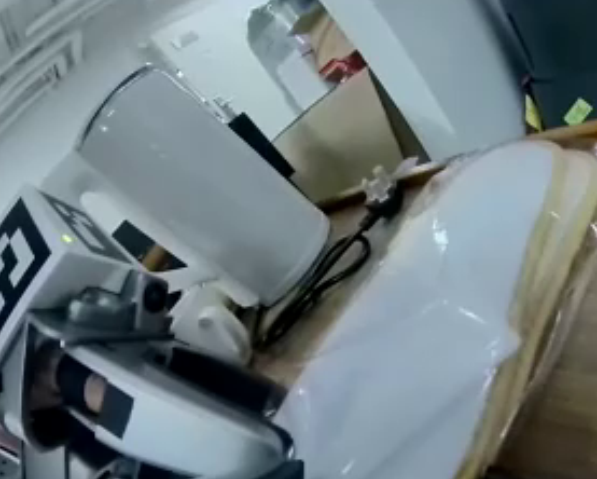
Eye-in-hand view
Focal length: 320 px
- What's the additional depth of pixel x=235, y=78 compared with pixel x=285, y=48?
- 133.5 cm
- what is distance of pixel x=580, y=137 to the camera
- 13.6 cm
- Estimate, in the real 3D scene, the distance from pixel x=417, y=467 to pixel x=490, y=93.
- 74.8 cm
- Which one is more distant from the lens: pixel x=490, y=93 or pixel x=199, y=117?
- pixel x=490, y=93
